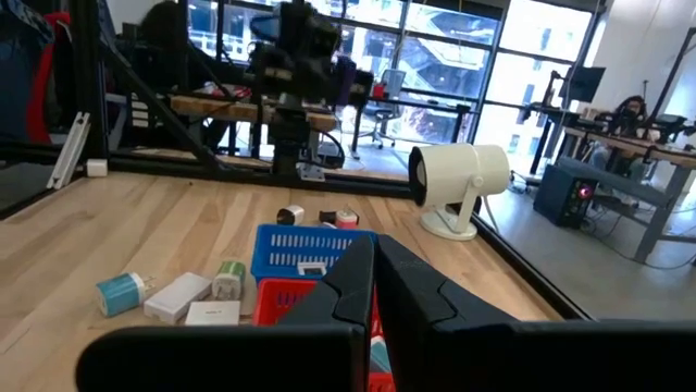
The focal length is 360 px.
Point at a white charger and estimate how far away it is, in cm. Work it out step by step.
Location: (168, 304)
Opposite edges: (154, 317), (200, 277)
Apparent span = sqrt((200 - 154)**2 + (317 - 277)**2) = 61 px
Physical span ~ 6.1 cm
Distance from the camera = focal length * physical span / apparent span = 360 * 6.1 / 61 = 36.0 cm
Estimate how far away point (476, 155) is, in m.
0.599
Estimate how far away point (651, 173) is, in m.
2.897
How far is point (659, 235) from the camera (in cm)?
266.1
